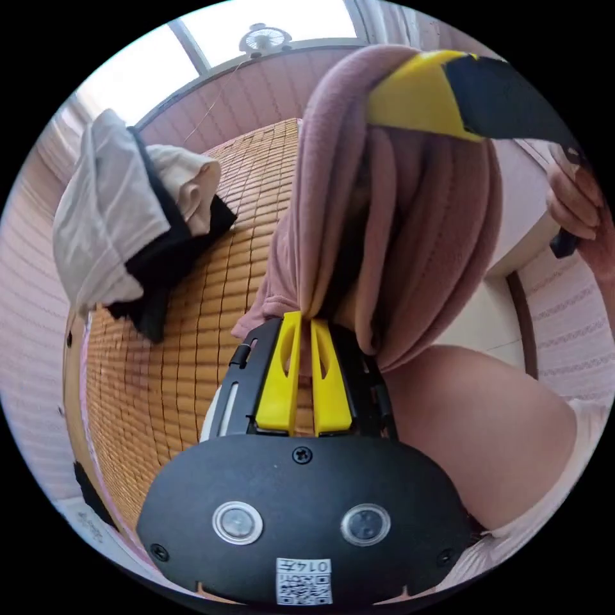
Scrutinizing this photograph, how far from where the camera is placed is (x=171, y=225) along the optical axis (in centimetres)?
17.6

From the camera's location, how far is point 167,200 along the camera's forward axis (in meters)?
0.16

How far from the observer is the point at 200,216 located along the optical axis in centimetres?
20.5
